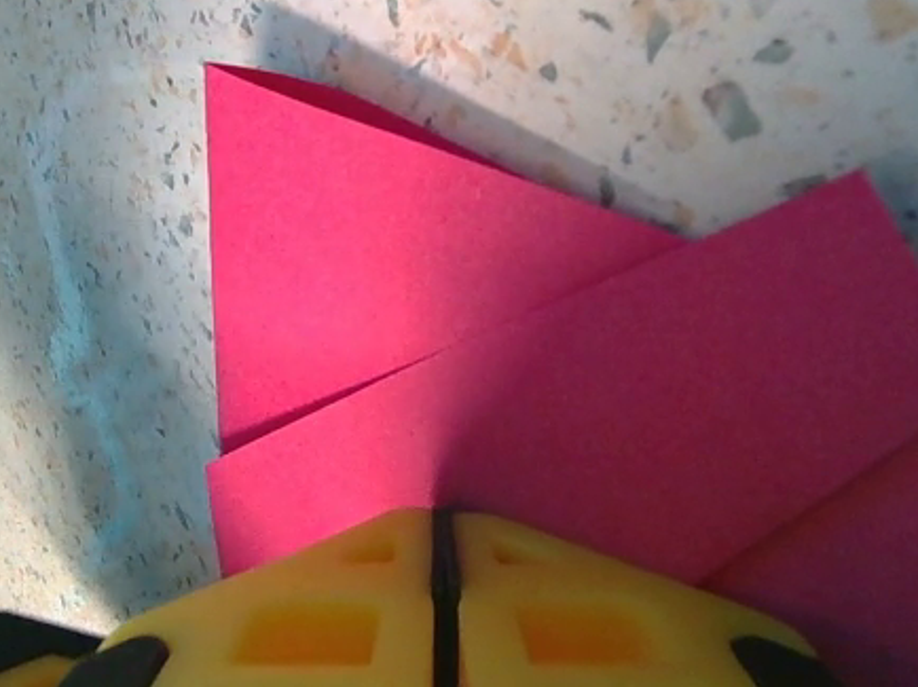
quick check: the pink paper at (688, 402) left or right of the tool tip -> Right.
